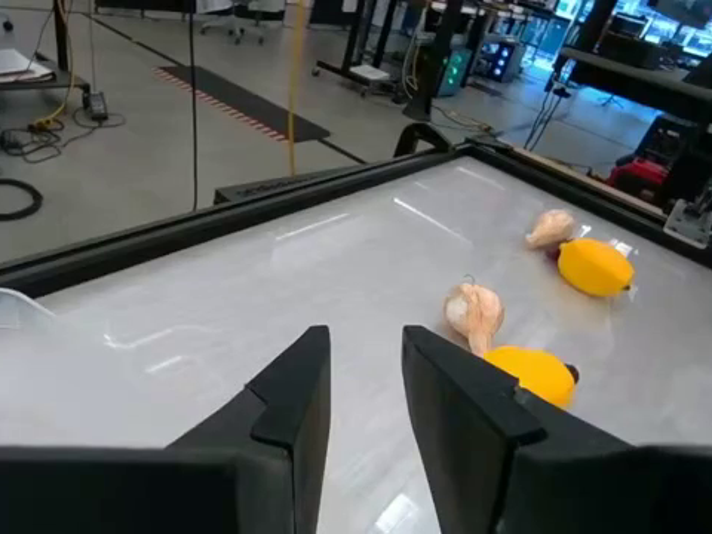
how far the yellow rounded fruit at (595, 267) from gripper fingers ~42.0 centimeters
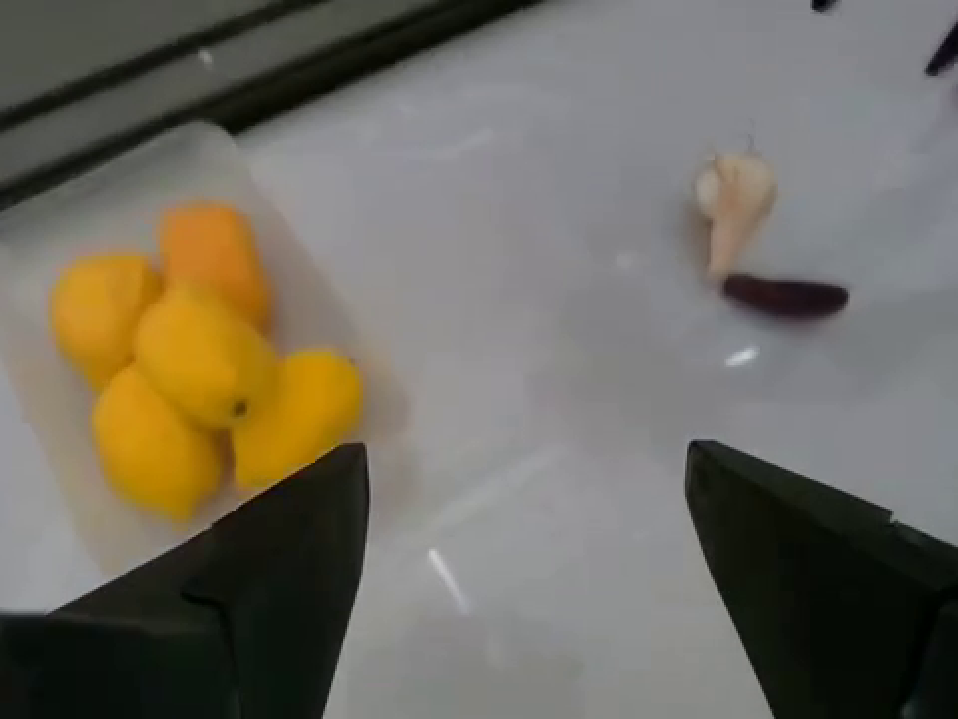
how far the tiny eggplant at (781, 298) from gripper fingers ~27.6 centimeters
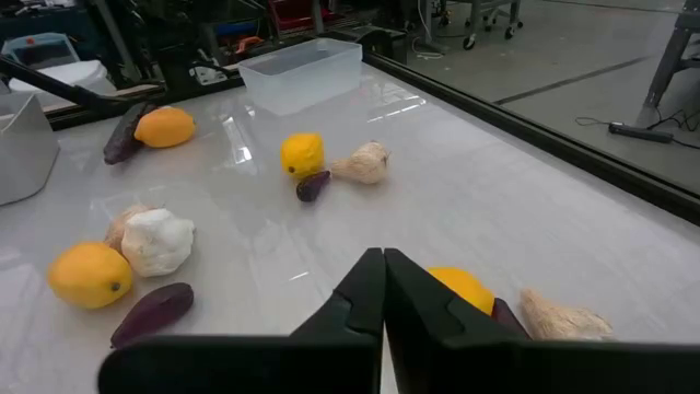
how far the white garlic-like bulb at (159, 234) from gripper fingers ~24.5 centimeters
